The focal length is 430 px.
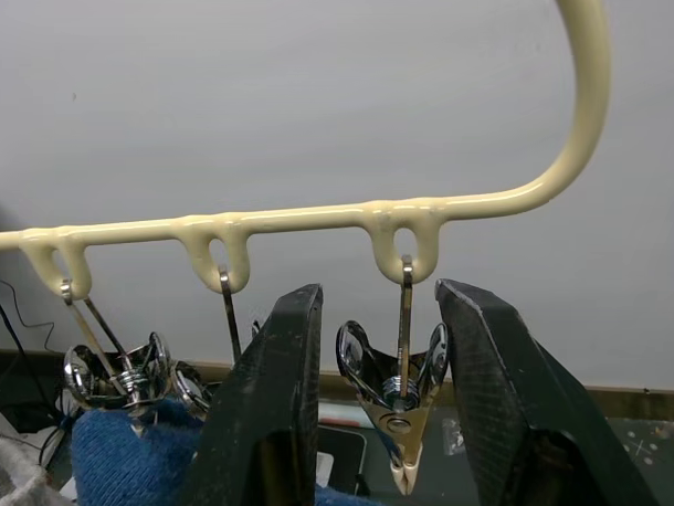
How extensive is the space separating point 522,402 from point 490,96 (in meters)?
0.586

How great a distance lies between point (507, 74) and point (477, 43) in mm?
57

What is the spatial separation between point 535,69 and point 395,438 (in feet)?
1.888

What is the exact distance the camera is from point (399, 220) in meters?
0.102

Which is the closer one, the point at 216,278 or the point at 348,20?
the point at 216,278

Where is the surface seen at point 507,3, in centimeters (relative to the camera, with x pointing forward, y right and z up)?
(51.4, 20.7, 30.1)

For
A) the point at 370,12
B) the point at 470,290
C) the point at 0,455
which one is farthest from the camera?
the point at 370,12

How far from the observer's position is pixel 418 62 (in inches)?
21.99

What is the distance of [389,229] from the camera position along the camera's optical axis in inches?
4.00

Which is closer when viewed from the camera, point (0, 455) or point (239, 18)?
point (0, 455)

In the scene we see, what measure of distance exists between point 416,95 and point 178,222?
530 mm

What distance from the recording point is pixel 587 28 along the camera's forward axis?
7.7 cm

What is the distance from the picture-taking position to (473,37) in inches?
21.09

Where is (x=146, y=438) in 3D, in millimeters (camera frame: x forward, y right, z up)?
(125, -55, -54)

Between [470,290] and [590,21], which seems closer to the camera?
[590,21]

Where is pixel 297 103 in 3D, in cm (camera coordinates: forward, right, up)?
(61.2, -5.6, 21.2)

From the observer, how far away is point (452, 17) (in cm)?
52.7

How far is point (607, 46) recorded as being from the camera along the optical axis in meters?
0.079

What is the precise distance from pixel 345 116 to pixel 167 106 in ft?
0.903

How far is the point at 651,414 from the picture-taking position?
0.891 m

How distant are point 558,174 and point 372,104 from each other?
535mm

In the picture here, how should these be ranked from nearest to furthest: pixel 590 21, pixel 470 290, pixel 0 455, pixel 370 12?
pixel 590 21 → pixel 470 290 → pixel 0 455 → pixel 370 12

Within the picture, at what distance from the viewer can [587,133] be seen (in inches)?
3.49
